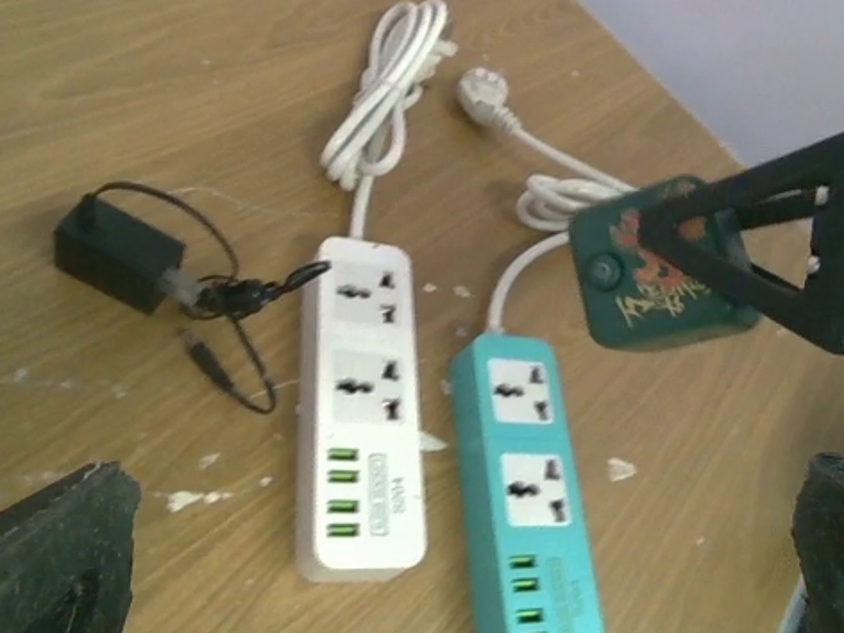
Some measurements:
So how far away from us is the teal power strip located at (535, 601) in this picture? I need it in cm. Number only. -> 30.3
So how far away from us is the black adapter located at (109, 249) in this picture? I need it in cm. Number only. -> 30.1
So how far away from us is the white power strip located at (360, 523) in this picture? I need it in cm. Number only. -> 29.0
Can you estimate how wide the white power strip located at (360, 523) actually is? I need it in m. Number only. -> 0.054
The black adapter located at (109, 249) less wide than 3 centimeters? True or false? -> false
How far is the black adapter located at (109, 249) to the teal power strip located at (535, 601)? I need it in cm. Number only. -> 23.9
